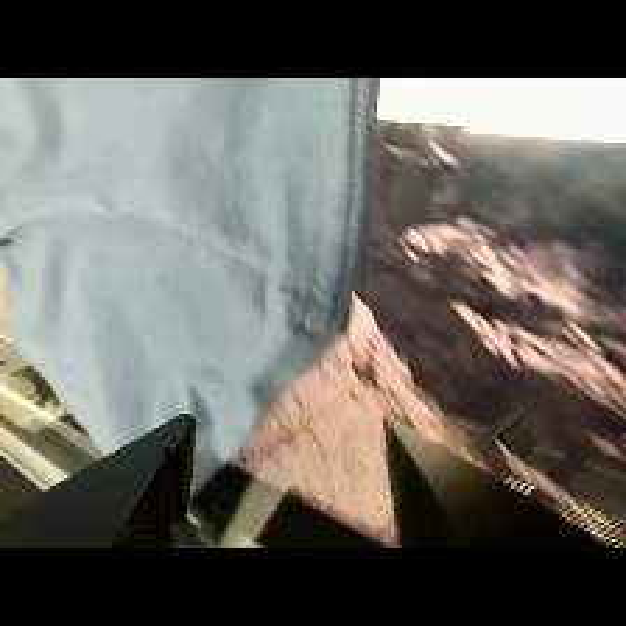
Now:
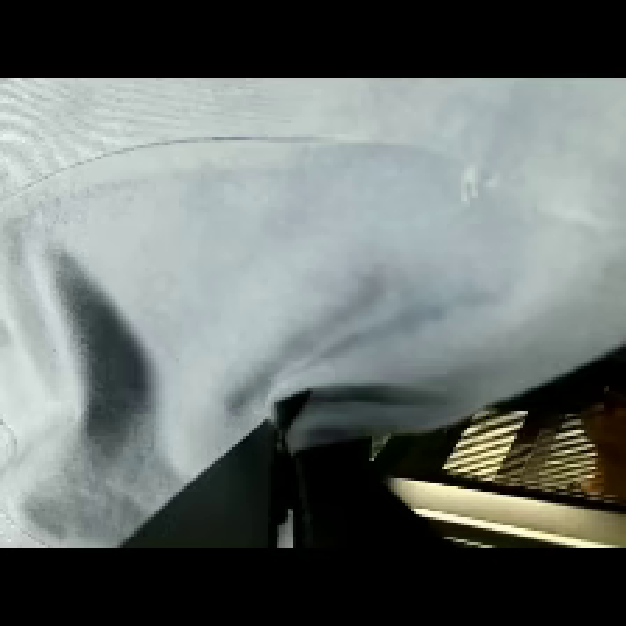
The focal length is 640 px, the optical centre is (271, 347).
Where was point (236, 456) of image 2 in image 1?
on the gripper
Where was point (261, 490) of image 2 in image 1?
on the gripper
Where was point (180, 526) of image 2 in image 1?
on the gripper
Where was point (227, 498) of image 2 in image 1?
on the gripper
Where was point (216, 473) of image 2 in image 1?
on the gripper
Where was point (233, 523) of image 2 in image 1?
on the gripper
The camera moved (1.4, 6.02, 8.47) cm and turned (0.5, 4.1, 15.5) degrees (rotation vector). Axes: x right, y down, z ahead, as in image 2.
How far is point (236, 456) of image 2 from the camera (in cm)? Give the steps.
In image 1: it moves with the camera, so can't triangulate
Depth by eye ≈ 13.5 cm
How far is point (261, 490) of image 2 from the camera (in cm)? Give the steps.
In image 1: it moves with the camera, so can't triangulate
Depth by eye ≈ 12.2 cm
